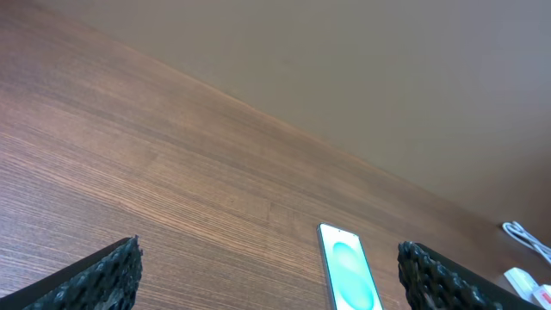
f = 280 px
Tell me the end-effector-frame translation to the phone. Use a full sentence. The hand-frame displacement from the fingertips to the phone is 3.5 inches to the right, 8.3 inches down and 6.3 inches forward.
